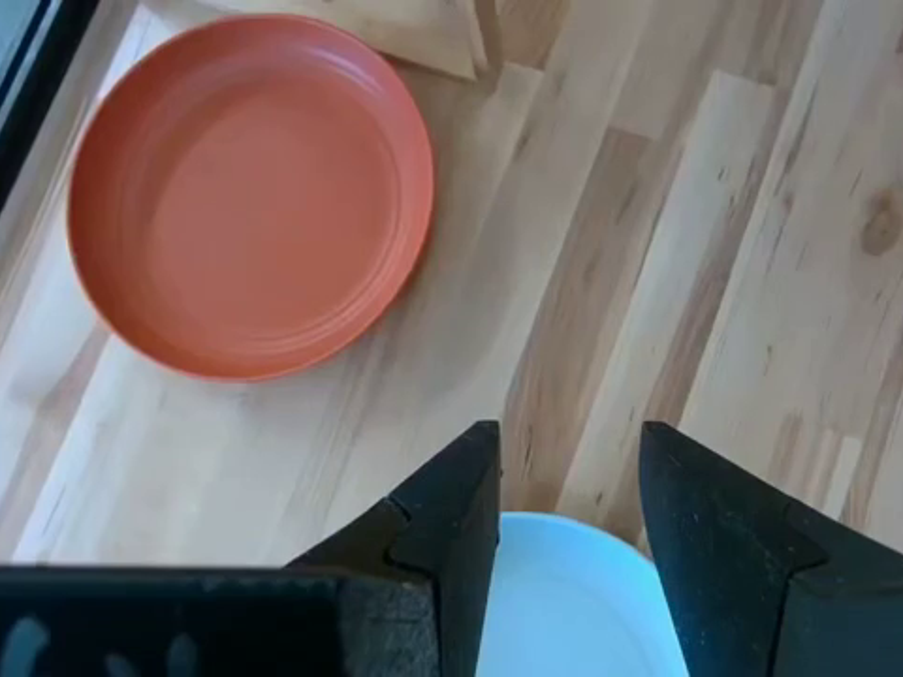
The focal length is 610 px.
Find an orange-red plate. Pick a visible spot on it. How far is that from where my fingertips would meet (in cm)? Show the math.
Where the fingertips would meet: at (577, 450), depth ≈ 11.0 cm
Orange-red plate: at (253, 194), depth ≈ 33.8 cm
Ahead = object depth − fingertip depth = 33.8 − 11.0 = 22.8 cm
Right of the fingertips ≈ -16.0 cm
Down from the fingertips ≈ -10.2 cm
Straight-line distance = √(ahead² + right² + down²) = √(22.8² + (-16.0)² + (-10.2)²) = 29.7 cm
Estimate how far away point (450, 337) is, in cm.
32.8
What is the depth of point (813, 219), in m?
0.321
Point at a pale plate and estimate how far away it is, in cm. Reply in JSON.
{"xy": [563, 600], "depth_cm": 30.3}
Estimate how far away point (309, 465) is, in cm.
32.5
